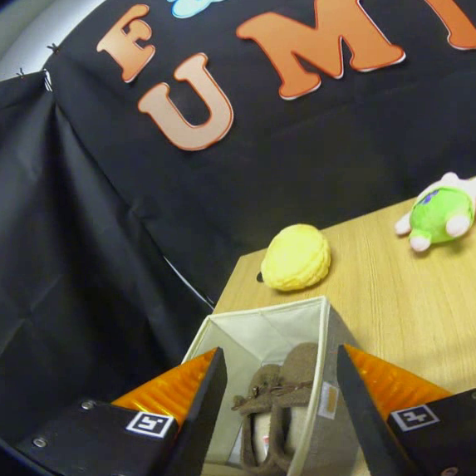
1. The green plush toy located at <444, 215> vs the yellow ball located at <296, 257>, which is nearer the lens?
green plush toy
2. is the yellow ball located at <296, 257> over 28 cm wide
No
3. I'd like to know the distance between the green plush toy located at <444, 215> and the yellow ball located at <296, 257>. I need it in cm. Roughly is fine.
29
